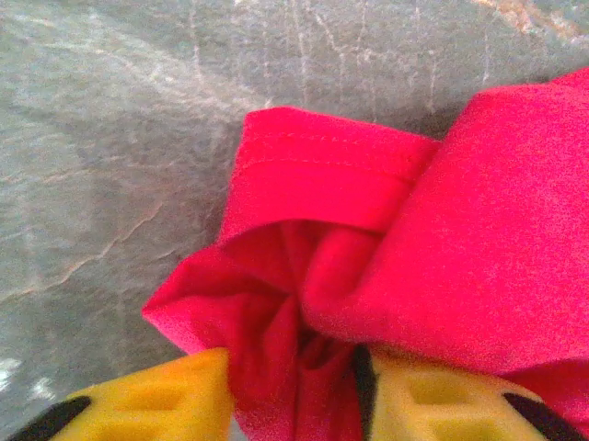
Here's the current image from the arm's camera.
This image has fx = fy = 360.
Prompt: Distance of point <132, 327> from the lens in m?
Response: about 0.09 m

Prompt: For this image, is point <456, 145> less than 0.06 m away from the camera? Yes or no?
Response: no

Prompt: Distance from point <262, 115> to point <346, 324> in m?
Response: about 0.05 m

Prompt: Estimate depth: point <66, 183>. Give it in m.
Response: about 0.08 m

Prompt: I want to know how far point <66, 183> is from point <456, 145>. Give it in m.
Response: about 0.09 m

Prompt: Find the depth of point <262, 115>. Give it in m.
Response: about 0.09 m

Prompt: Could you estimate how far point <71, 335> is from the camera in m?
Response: about 0.09 m

